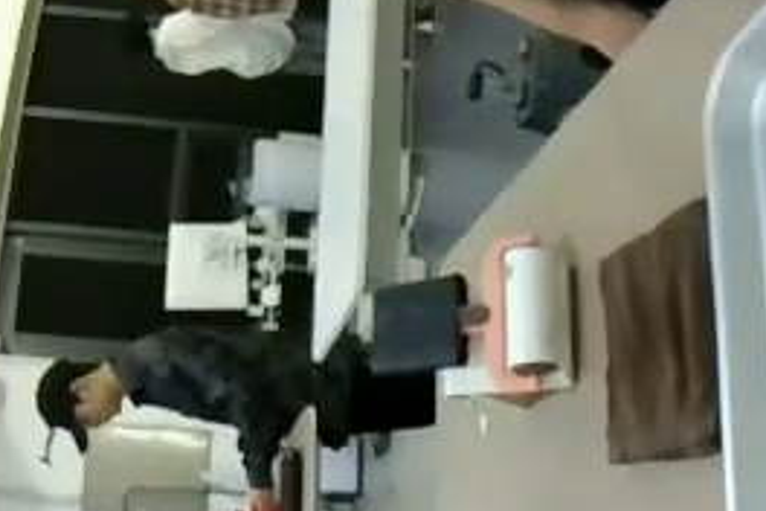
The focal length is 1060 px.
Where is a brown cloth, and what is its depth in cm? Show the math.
Location: (654, 283)
Edge pixels: (652, 230), (665, 459)
Size in pixels = sqrt((665 - 652)^2 + (459 - 230)^2) = 229 px
Actual size: about 15.8 cm
Distance = focal length * actual size / size in pixels = 1060 * 15.8 / 229 = 73.1 cm
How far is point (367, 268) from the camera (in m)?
2.05
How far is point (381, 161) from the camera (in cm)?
214.7
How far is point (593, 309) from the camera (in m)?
0.84
